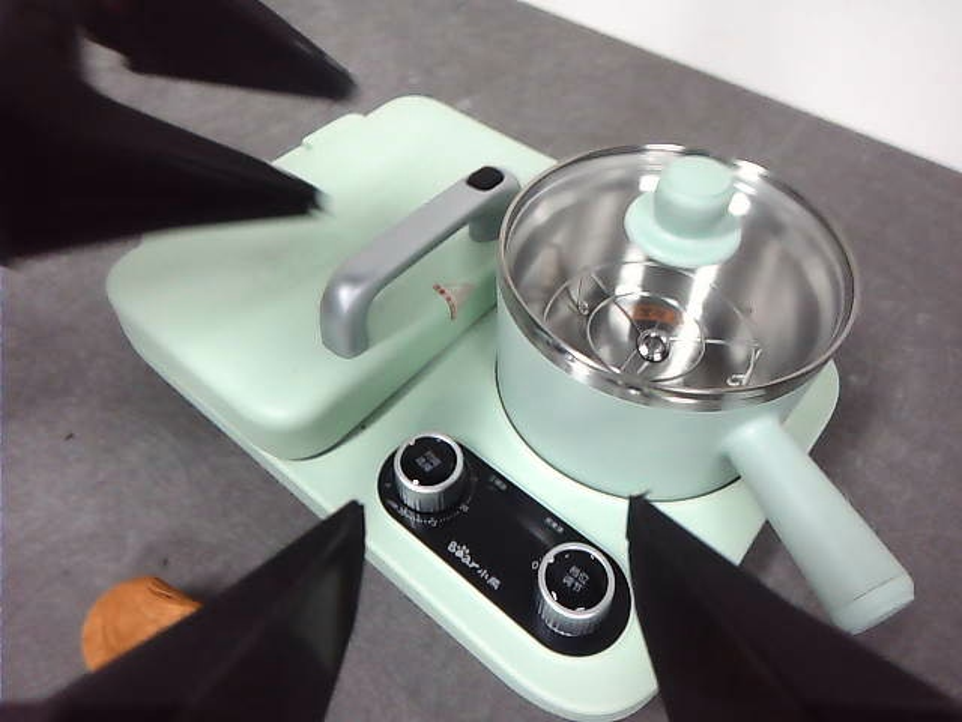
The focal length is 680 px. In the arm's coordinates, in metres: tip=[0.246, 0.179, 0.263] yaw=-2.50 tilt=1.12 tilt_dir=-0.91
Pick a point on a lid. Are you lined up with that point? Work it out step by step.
Lid: pixel (666, 309)
Where the gripper would land, going straight down: below the image
Offset right in the image ≈ 0.090 m
Offset up in the image ≈ 0.212 m
Image right, in the arm's axes = (cos(yaw), sin(yaw)) = (cos(-2.50), sin(-2.50)) = (-0.801, -0.598)
Image up, in the arm's axes = (-sin(yaw), cos(yaw)) = (0.598, -0.801)
Move = offset right × image right + offset up × image up = 0.090 × (-0.801, -0.598) + 0.212 × (0.598, -0.801) = (0.055, -0.224) m
New position = tip + move = (0.246, 0.179) + (0.055, -0.224) = (0.301, -0.045) m
Distance to move = √(0.055² + (-0.224)²) = 0.231 m
Lined up (within 0.02 m)? 0.231 ≥ 0.02, so no
